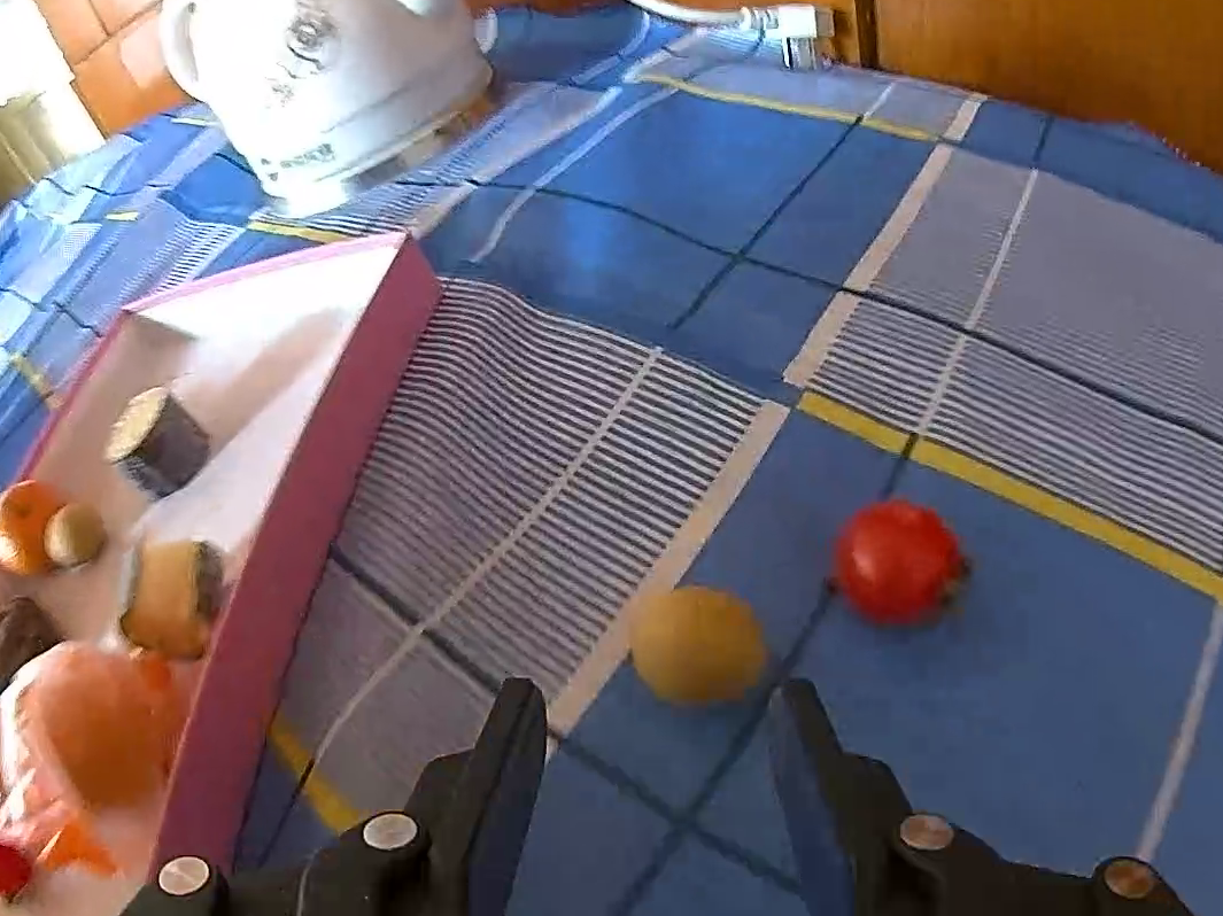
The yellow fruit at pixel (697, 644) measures 29 mm across.
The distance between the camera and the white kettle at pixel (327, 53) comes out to 253 mm.
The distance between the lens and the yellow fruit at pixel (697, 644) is 141 mm.
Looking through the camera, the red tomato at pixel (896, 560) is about 142 mm away.
